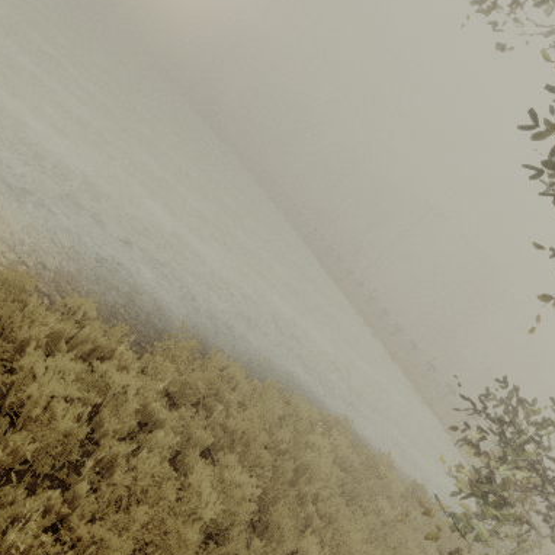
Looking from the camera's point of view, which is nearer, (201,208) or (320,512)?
(320,512)

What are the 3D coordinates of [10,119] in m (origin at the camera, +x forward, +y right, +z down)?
(11.39, -6.21, -3.76)

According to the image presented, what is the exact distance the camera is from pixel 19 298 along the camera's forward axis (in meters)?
5.92

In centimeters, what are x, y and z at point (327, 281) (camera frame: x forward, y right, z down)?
(3300, 366, 17)

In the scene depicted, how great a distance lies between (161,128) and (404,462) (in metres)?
24.9

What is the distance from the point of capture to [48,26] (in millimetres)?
27212

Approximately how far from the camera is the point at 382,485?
10.6 m

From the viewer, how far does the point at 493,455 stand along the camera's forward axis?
7459 millimetres

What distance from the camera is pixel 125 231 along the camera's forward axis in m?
11.2

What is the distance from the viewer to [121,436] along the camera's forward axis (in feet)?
18.4

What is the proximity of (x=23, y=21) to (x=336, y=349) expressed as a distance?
71.2 feet

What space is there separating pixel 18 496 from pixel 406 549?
681 cm

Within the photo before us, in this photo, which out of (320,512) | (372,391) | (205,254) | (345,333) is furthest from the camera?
(345,333)

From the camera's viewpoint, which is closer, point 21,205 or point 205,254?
point 21,205

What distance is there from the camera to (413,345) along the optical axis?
101 feet

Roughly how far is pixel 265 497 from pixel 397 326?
27.6m

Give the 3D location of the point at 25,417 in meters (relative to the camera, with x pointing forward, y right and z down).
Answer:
(4.65, -2.26, 1.24)

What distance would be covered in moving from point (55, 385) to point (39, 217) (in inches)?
191

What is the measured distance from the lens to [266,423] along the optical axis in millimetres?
7884

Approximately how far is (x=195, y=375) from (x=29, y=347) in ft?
8.56

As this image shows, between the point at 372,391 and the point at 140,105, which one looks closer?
the point at 372,391

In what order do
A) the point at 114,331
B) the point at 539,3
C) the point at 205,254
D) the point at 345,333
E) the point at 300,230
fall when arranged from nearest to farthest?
1. the point at 539,3
2. the point at 114,331
3. the point at 205,254
4. the point at 345,333
5. the point at 300,230
